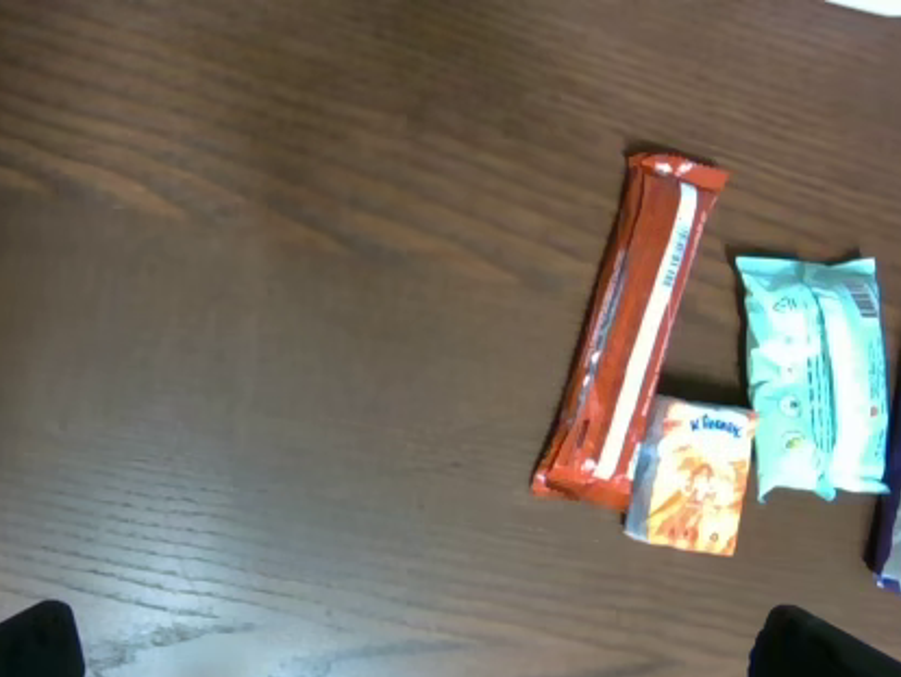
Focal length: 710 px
Operator: Please report the distance between the fingertips and the mint-green sachet.
Robot: 32.1 centimetres
Operator: After going 12 centimetres forward, am I still short of the barcode at 858,290?
Robot: Yes
Operator: Should the jaws be shifted right to match up with the barcode at 858,290?
Robot: Yes
